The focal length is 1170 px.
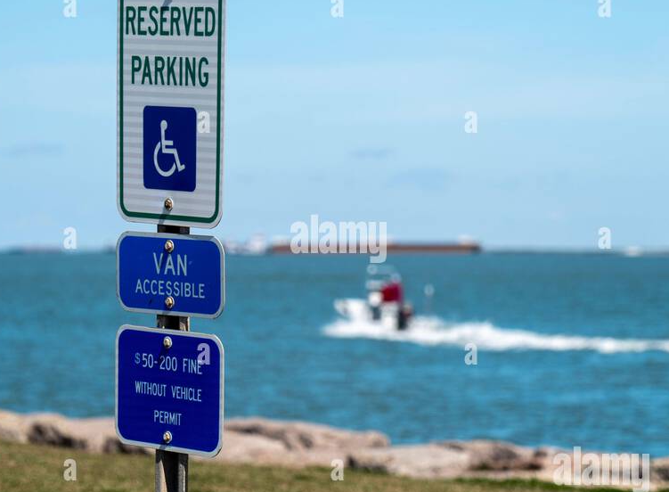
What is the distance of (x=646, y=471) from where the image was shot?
1612 centimetres

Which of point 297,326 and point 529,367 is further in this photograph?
point 297,326

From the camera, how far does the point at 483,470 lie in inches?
609

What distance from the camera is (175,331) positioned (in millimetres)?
4377

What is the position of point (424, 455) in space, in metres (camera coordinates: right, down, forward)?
(1.21, 2.80, 15.54)

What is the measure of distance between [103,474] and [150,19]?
9135mm

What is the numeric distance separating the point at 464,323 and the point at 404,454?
201ft

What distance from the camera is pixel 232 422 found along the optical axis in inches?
765

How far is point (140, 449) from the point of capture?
15279 millimetres

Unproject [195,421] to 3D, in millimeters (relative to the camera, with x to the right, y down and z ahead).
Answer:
(-515, 649, 4305)

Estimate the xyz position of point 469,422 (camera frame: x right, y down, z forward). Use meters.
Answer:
(3.79, 4.95, 32.51)

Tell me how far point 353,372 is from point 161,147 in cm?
4278

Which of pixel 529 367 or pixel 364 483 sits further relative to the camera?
pixel 529 367

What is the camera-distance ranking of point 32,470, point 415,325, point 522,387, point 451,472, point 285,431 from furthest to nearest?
point 415,325 → point 522,387 → point 285,431 → point 451,472 → point 32,470

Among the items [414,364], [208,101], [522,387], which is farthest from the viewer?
[414,364]

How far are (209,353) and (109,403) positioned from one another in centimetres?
3253

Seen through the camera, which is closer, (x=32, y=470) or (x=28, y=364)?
(x=32, y=470)

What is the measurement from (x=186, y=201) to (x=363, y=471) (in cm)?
1097

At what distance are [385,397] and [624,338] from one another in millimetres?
28221

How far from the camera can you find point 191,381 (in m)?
4.32

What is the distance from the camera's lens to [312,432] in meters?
18.7

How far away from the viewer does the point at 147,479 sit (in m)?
12.4

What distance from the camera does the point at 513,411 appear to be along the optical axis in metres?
35.5
